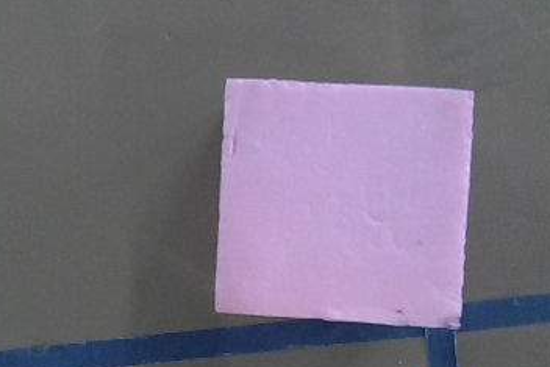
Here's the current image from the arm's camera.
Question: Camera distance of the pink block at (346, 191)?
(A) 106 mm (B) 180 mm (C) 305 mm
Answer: B

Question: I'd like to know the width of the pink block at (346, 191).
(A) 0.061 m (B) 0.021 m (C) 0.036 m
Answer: A

